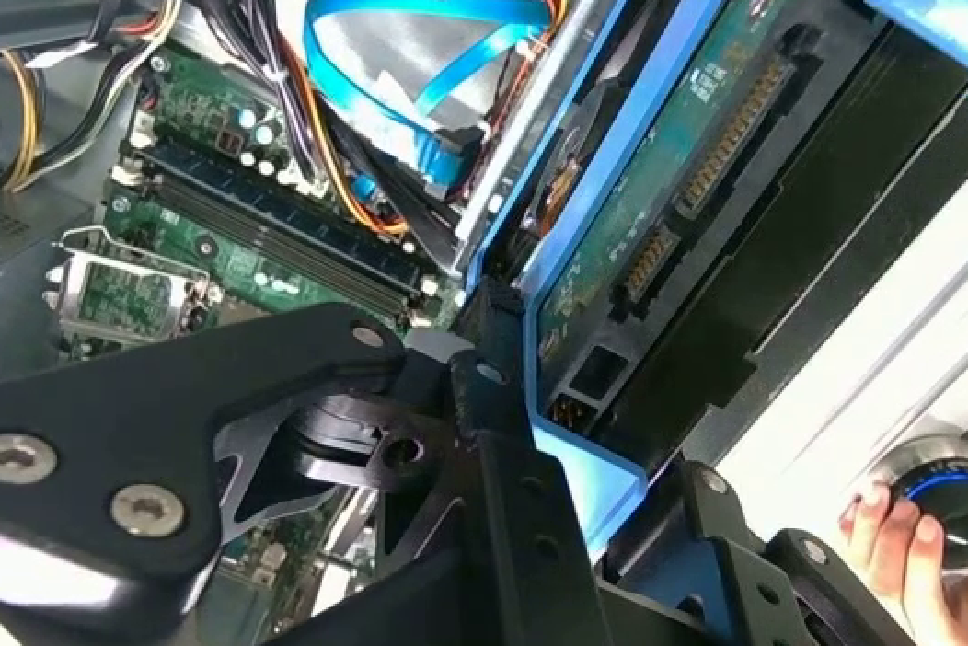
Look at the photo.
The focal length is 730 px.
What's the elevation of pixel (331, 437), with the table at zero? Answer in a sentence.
It's 273 millimeters up.
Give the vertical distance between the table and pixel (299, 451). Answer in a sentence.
It's 275 millimeters up.
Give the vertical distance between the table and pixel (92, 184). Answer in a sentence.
Its height is 0 millimeters.
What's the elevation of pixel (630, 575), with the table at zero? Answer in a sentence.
It's 272 millimeters up.
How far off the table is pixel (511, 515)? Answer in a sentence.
It's 295 millimeters up.
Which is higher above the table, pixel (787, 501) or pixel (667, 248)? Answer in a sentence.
Pixel (667, 248) is higher.
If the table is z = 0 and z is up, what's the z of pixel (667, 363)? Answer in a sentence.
It's 243 millimeters up.
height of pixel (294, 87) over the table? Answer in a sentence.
It's 68 millimeters up.
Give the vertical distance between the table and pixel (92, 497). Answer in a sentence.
Its height is 309 millimeters.
